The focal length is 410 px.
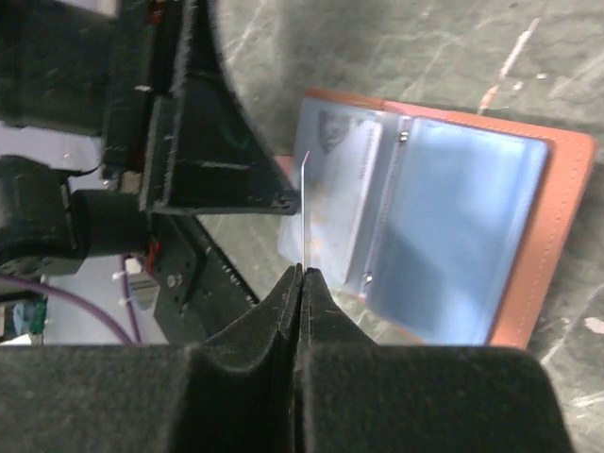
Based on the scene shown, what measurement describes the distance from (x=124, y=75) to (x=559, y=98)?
0.172 metres

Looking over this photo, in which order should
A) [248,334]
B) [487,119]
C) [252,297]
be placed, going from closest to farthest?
[248,334] < [487,119] < [252,297]

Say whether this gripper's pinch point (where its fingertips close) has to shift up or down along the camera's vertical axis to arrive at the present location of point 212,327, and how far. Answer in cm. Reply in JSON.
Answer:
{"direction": "down", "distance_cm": 6.5}

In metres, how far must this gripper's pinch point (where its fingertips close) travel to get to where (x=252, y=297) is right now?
0.162

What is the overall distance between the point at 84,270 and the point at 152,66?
1.614ft

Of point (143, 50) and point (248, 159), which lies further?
point (248, 159)

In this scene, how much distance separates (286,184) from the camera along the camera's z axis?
226 millimetres

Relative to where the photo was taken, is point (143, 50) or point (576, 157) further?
point (143, 50)

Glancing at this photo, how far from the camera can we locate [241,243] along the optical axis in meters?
0.310

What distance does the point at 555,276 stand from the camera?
0.155 m

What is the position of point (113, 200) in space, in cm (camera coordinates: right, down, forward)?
(-16.5, -2.3, 36.5)

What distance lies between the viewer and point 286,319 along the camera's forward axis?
3.68 inches

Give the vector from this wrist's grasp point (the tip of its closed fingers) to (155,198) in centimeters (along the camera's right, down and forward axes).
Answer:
(-6.5, -3.0, 3.2)

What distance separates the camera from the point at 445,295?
0.584 feet

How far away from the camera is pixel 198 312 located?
0.354 metres

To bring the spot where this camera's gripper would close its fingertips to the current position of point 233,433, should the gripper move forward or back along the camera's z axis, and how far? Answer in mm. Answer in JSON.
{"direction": "back", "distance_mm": 100}

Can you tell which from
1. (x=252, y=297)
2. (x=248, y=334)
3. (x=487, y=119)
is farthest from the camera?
(x=252, y=297)

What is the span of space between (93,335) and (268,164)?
489mm

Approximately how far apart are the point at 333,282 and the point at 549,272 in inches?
4.17

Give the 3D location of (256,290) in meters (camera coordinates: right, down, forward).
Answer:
(-0.033, 0.046, 0.300)

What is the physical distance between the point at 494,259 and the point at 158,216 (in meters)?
0.309

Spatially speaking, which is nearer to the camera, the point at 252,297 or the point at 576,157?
the point at 576,157

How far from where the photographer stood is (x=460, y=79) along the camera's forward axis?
17.8 centimetres

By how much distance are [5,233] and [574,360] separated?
344 millimetres

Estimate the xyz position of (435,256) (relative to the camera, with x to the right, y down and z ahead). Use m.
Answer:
(0.060, 0.013, 0.180)

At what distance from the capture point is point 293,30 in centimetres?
25.5

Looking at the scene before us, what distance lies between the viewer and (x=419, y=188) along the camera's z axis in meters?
0.185
